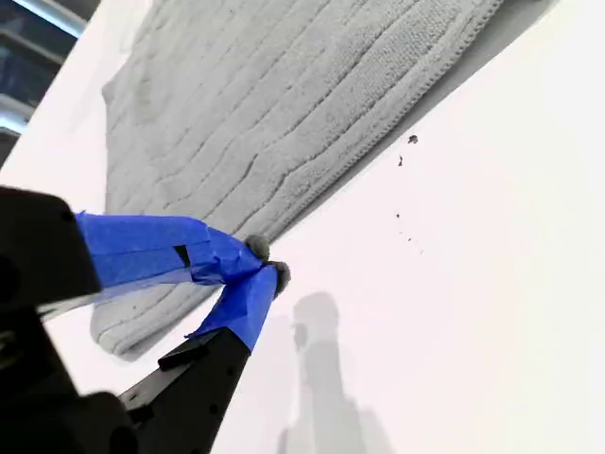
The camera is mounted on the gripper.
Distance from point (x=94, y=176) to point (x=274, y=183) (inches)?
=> around 10.1 in
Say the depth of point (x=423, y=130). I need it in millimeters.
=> around 150 mm
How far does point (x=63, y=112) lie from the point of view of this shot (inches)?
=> around 21.5 in
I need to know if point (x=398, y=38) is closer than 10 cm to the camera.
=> no
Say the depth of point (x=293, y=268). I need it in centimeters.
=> around 17.1 cm
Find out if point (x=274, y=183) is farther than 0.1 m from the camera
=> yes
